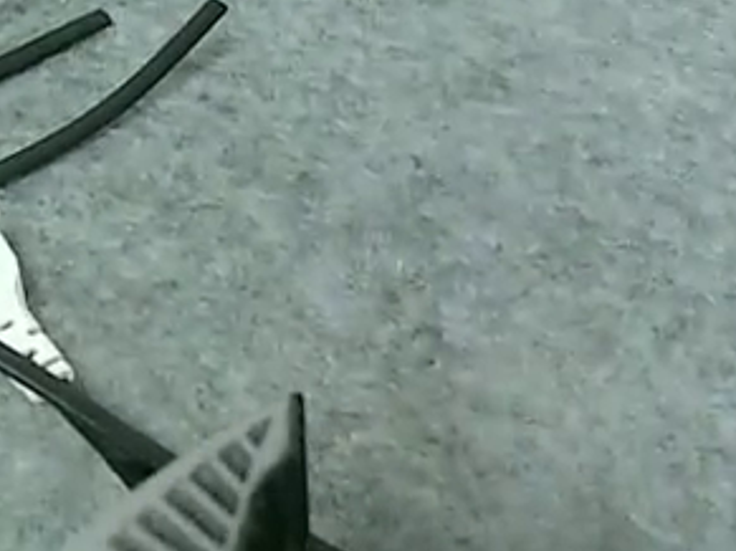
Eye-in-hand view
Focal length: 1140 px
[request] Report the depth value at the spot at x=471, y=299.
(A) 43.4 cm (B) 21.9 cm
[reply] B
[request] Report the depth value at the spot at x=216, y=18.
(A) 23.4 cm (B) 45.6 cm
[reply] A
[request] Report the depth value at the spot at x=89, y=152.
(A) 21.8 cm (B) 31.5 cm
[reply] A
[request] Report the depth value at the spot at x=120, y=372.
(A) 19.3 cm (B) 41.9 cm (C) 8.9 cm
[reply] A
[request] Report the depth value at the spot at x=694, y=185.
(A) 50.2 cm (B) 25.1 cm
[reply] B
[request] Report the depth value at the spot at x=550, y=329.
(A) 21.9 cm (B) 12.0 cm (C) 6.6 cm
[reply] A
